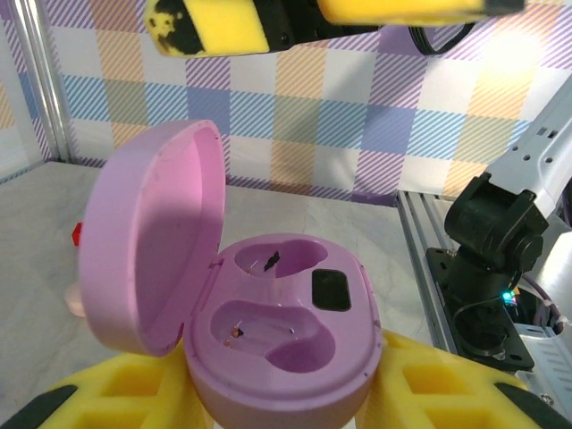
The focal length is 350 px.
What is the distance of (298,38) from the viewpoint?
0.184m

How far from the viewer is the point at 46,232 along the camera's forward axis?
1.642 ft

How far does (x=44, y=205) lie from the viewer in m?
0.569

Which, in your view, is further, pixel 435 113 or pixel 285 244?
pixel 435 113

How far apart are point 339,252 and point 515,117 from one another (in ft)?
2.271

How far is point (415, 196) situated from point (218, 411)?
2.290 feet

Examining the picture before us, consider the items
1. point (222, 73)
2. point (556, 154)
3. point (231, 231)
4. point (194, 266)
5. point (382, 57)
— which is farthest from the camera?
point (222, 73)

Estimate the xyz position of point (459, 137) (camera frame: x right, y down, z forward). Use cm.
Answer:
(33.4, -14.6, 65.0)

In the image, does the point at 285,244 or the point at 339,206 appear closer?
the point at 285,244

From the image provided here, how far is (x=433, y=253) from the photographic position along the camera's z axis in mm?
505

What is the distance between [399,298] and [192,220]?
15.56 inches

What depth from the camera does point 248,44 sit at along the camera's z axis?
0.165 meters

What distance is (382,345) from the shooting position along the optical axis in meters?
0.070

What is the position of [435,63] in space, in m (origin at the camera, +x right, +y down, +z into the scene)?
(0.267, -0.262, 0.600)

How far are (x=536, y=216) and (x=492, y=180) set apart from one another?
53 millimetres

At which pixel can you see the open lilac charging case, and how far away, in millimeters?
(286, 331), 69 millimeters

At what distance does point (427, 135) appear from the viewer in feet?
2.159

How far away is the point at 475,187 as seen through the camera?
37.1 cm
